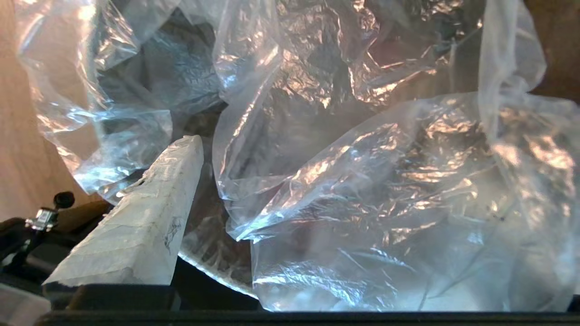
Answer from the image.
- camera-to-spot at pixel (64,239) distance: 37.3 centimetres
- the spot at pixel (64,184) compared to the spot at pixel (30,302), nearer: The spot at pixel (30,302)
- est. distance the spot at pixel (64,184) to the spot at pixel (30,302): 34.2 centimetres
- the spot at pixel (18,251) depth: 34.9 centimetres
